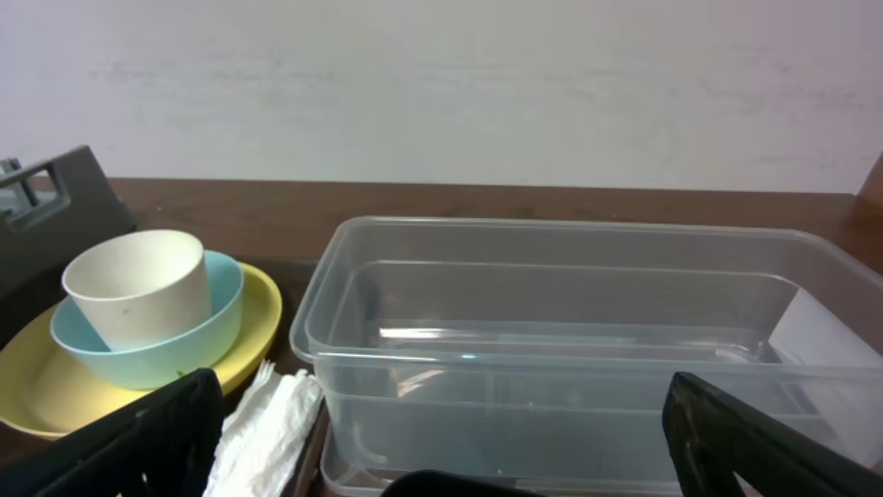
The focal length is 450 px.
Splitting the photo down the middle, which half would be safe to throw away if the cup is needed, left or right? -> Right
In standard image coordinates, is the x value of the white napkin at x=268, y=425 greater than half the image width? -> No
If the gripper must move away from the cup, should it shift left or right in this view? -> Right
In a left-right mirrored copy of this photo, which side shows the white napkin at x=268, y=425, right or left? -> Right
